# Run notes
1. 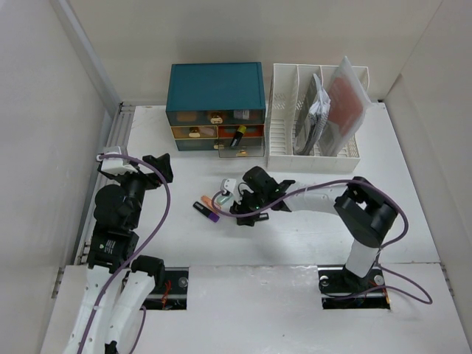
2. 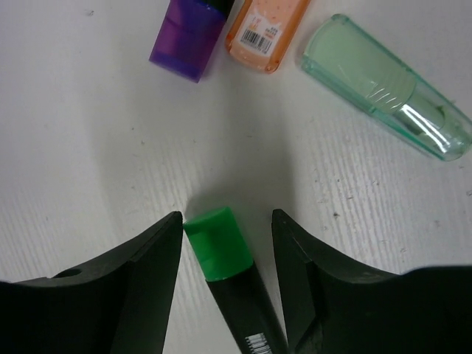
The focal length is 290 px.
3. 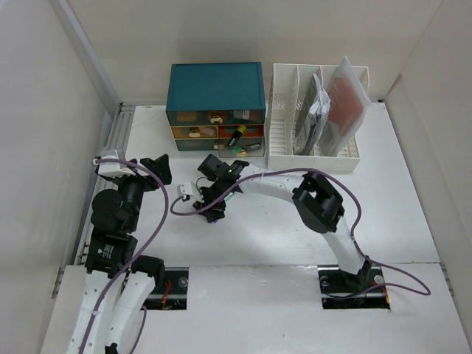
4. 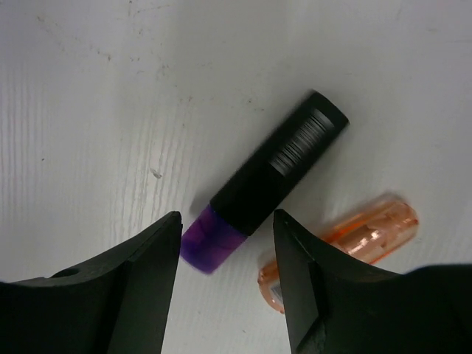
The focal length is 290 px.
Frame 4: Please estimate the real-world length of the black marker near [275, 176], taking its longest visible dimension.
103 mm
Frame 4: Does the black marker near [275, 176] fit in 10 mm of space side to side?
nope
